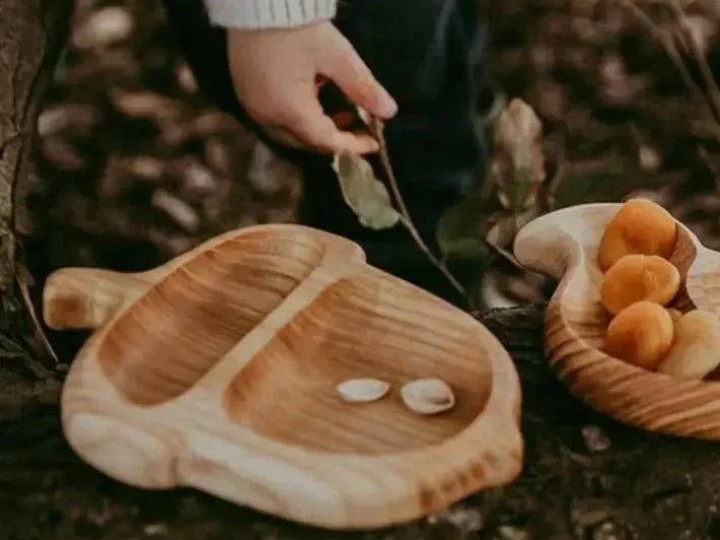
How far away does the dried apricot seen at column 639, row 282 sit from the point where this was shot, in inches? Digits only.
36
